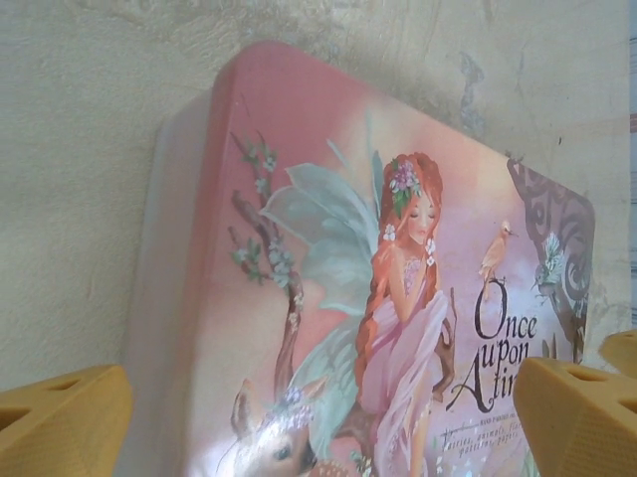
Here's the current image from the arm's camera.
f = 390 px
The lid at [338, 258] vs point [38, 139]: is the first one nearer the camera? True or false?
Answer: true
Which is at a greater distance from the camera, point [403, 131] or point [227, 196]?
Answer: point [403, 131]
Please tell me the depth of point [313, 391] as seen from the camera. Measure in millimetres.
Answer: around 116 mm
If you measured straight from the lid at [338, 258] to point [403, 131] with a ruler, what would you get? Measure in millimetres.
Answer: around 51 mm
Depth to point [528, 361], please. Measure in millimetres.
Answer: around 88 mm
